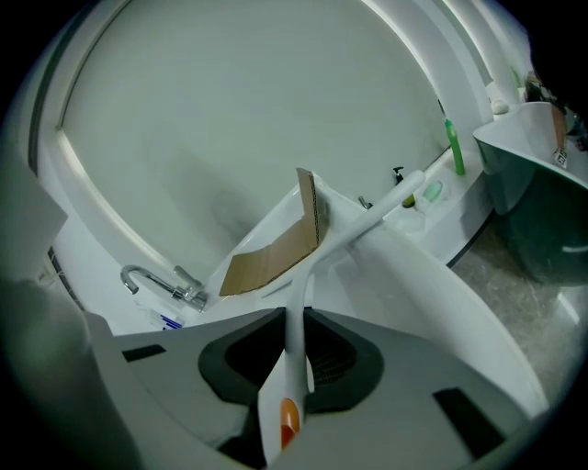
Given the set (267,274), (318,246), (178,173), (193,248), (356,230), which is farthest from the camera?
(193,248)

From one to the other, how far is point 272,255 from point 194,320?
1.393 ft

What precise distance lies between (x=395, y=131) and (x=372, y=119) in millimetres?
120

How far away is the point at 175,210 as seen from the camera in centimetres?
46.5

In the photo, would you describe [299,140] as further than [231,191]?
No

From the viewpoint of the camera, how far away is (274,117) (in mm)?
367

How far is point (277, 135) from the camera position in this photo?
0.398m

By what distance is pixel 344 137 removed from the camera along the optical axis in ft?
1.364

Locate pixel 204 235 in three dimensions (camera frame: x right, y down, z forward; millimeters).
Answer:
(-383, -3, 532)

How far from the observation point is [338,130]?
15.90 inches

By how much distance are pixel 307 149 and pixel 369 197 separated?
328 millimetres

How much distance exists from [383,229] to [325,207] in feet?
0.358

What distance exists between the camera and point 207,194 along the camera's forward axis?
0.458m

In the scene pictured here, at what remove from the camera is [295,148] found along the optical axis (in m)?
0.425

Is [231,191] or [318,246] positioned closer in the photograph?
[318,246]

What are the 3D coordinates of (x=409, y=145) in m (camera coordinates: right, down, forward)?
(0.495, -0.392, 0.434)

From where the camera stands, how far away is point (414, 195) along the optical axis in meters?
0.480

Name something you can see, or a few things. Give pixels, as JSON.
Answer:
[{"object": "handle", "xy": [297, 302]}, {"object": "blade", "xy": [394, 198]}]
